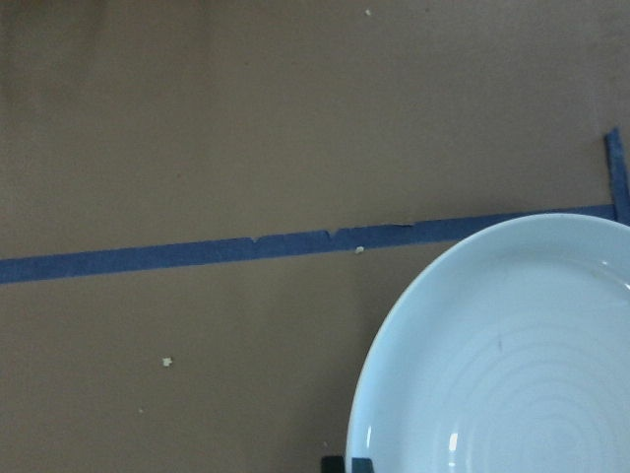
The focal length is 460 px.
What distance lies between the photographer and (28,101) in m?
0.193

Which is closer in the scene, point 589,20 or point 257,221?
point 257,221

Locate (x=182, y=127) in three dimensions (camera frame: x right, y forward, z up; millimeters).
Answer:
(-57, 197, 48)

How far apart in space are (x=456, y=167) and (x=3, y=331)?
19.9 cm

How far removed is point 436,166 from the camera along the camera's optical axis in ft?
0.666

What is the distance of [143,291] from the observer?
18.6 centimetres

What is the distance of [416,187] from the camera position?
20.1cm

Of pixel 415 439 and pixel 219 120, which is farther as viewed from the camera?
pixel 219 120

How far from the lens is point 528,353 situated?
0.596 ft

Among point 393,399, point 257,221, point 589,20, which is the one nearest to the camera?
point 393,399

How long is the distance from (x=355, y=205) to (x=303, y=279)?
39 mm

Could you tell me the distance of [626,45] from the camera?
0.218m

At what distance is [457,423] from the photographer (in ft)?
0.575

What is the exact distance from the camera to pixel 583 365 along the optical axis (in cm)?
18.3

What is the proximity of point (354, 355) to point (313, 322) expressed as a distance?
0.071ft

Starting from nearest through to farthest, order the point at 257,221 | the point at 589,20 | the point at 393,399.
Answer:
1. the point at 393,399
2. the point at 257,221
3. the point at 589,20

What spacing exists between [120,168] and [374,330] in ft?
0.414

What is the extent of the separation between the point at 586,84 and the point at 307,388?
0.189 metres

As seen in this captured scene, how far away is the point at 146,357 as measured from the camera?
182mm

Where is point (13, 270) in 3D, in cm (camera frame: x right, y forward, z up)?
(-12.1, 18.3, -1.3)

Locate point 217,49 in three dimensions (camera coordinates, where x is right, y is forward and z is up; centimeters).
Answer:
(-4.4, 20.3, 8.4)

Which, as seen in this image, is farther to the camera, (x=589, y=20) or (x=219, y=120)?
(x=589, y=20)
